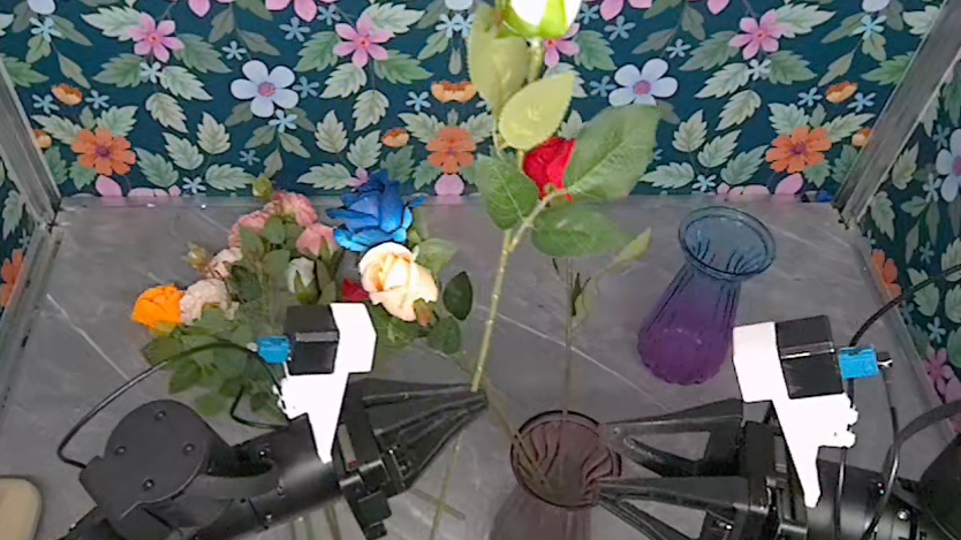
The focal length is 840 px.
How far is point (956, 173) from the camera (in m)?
1.04
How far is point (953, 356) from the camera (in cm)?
105.6
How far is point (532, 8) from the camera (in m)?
0.41
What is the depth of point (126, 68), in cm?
108.4
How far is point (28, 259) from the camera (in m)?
1.22
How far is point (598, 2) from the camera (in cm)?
102.3
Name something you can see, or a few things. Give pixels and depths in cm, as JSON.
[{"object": "dark pink ribbed glass vase", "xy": [564, 458], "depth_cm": 77.8}, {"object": "blue artificial flower", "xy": [379, 213], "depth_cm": 61.1}, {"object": "orange yellow artificial rose", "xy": [159, 307], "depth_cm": 105.0}]
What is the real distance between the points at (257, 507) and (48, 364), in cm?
66.0
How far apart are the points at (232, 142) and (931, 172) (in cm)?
92.8
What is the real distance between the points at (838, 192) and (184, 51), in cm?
95.3
